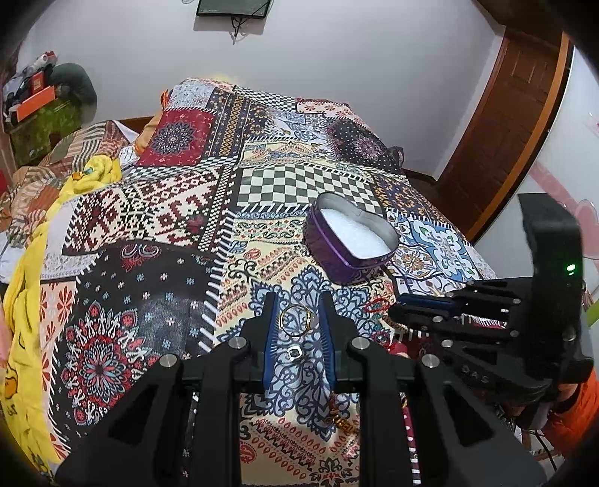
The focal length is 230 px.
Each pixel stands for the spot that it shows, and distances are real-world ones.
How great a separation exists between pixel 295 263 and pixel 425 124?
1997mm

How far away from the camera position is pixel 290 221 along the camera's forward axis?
250mm

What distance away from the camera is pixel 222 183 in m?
0.28

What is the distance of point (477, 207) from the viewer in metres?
1.42

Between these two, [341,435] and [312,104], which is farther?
[312,104]

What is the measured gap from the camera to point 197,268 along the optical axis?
17.6 centimetres

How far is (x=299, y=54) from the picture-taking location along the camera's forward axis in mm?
1052

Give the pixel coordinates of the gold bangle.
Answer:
(296, 320)

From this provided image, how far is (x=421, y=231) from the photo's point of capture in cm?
32.3

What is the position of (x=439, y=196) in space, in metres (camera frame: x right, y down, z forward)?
(1.333, -0.428, 1.886)

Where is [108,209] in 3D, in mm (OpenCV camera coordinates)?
(-226, -38, 200)

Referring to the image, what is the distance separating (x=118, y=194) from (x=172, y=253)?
0.13m

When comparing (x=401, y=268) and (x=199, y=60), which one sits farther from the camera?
(x=199, y=60)

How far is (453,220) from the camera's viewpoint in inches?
65.90

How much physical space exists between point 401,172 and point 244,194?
1.889 feet

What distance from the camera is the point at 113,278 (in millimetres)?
141

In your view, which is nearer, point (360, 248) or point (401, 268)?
point (360, 248)

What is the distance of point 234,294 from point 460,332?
16.8cm

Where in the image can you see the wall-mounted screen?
(232,6)

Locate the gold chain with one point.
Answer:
(343, 422)
